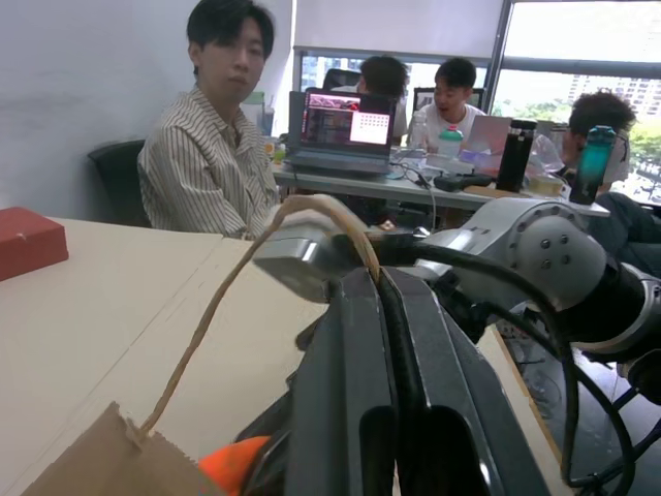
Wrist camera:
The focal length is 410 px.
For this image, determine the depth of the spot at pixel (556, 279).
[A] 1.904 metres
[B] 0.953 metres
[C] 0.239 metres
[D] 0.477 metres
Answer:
C
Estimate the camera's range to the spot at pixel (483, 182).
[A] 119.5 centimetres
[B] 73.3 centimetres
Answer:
A
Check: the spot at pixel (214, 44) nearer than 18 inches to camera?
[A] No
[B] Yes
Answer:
A
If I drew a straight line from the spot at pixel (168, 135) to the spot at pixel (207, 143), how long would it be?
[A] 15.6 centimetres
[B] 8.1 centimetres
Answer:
B
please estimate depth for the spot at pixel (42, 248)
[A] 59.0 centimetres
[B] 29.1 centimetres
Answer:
A
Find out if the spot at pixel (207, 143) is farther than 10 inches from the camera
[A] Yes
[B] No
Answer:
A
